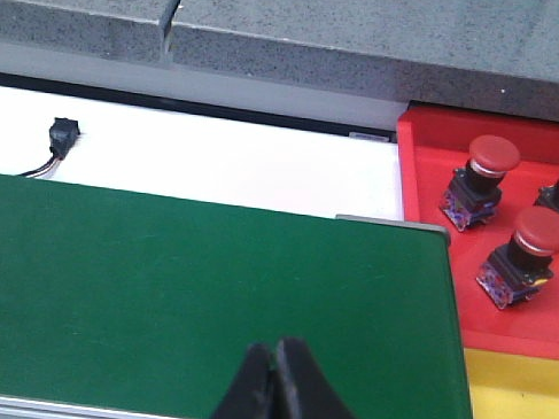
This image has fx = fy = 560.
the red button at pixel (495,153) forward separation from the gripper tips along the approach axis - 12.7 in
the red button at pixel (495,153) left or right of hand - right
